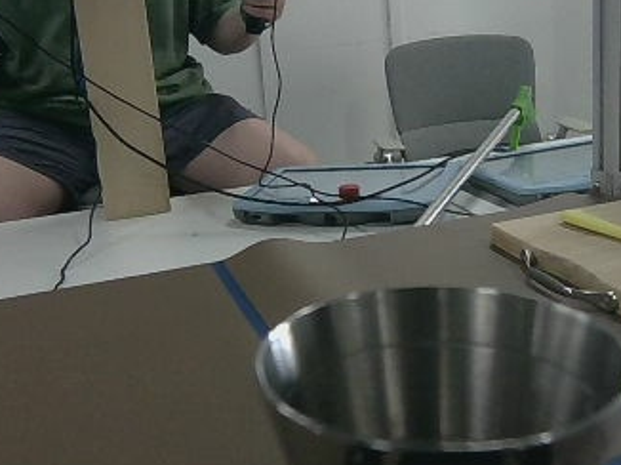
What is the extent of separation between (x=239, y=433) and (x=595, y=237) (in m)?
0.33

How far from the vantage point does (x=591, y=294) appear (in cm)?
57.1

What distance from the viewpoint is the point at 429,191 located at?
47.25 inches

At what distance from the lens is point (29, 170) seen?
1489mm

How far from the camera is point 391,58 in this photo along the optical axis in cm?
242.7

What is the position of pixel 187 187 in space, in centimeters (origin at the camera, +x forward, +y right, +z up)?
(158.7, -21.7, 8.0)

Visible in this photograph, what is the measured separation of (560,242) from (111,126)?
0.80 meters

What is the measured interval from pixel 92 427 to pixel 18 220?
0.95 meters

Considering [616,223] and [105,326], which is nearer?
[105,326]

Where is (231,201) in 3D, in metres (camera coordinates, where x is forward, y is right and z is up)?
(1.368, -0.120, 0.049)

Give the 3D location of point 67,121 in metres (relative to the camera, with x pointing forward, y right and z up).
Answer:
(1.646, -0.443, 0.205)

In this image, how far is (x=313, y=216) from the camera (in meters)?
1.18

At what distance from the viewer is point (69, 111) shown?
64.66 inches

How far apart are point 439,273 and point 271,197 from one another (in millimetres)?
601

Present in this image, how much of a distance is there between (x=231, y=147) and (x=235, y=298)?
37.11 inches

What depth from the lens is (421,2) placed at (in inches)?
108.99

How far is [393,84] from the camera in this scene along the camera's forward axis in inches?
95.92

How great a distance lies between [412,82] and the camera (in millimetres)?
2439

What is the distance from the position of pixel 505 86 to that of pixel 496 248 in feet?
6.15
